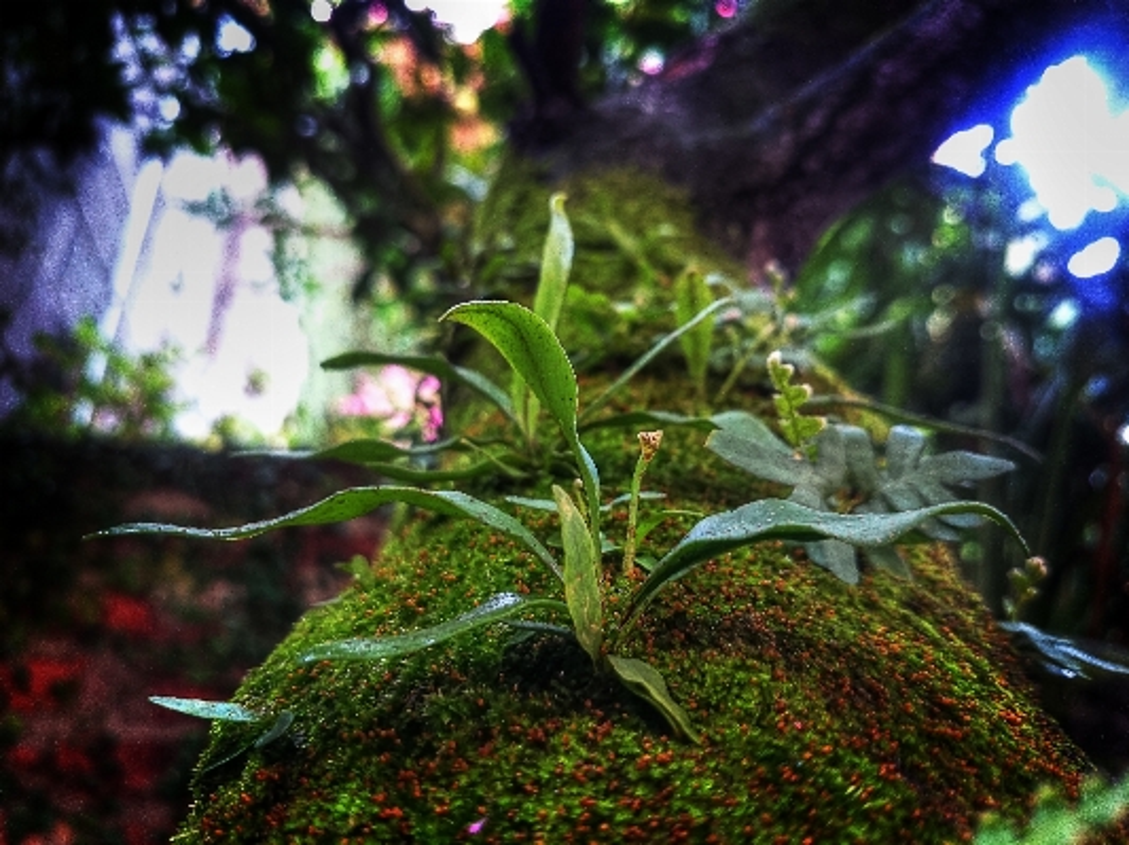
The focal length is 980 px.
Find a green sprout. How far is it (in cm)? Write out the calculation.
Location: (577, 526)
Edges: (100, 532), (1022, 545)
Apparent span = √((1022 - 100)² + (545 - 532)²) = 922 px
True span ≈ 14.1 cm
Depth = focal length × true span / apparent span = 980 × 14.1 / 922 = 15.0 cm
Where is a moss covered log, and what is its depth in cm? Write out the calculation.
Location: (717, 642)
Edges: (284, 642), (1015, 668)
Apparent span = √((1015 - 284)² + (668 - 642)²) = 731 px
True span ≈ 11.6 cm
Depth = focal length × true span / apparent span = 980 × 11.6 / 731 = 15.6 cm
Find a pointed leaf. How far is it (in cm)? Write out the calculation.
Location: (359, 509)
Edges: (92, 534), (524, 526)
Apparent span = √((524 - 92)² + (534 - 526)²) = 432 px
True span ≈ 7.2 cm
Depth = focal length × true span / apparent span = 980 × 7.2 / 432 = 16.3 cm
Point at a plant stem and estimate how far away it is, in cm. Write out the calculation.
Location: (634, 505)
Edges: (625, 574), (649, 433)
Apparent span = √((649 - 625)² + (574 - 433)²) = 143 px
True span ≈ 2.4 cm
Depth = focal length × true span / apparent span = 980 × 2.4 / 143 = 16.4 cm
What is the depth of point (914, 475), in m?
0.202
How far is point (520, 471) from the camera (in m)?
0.229
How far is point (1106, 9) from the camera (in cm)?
23.5
